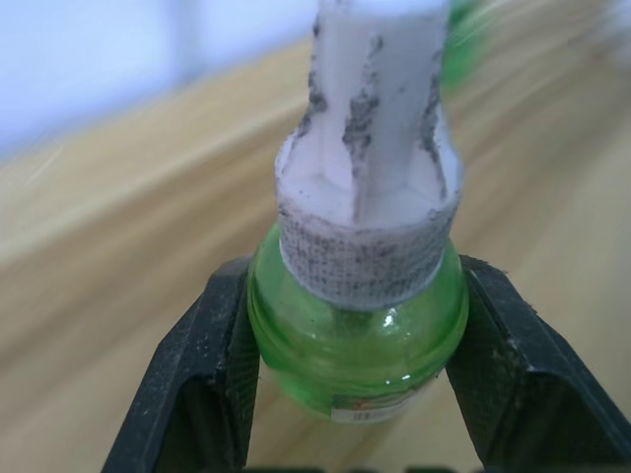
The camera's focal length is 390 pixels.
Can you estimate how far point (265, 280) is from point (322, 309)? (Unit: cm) 1.3
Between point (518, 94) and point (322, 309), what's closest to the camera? point (322, 309)
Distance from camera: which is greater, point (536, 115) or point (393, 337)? point (536, 115)
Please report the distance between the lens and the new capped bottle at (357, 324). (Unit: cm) 6.1
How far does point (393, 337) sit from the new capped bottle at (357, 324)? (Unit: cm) 0.7
